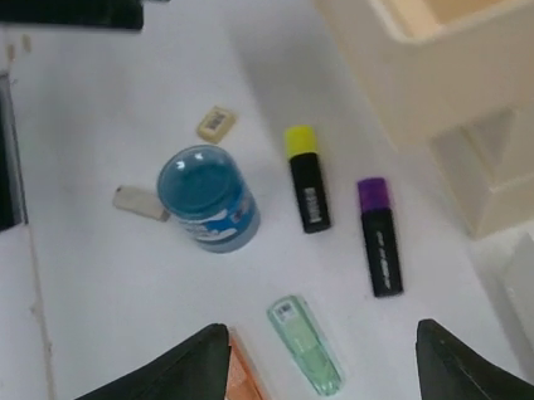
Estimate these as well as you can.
Relative to the small eraser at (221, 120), the gripper is on the right.
Best lateral move for the gripper to line up with the blue-lidded jar: left.
The blue-lidded jar is the target; the vertical direction the small eraser needs to travel in the image is down.
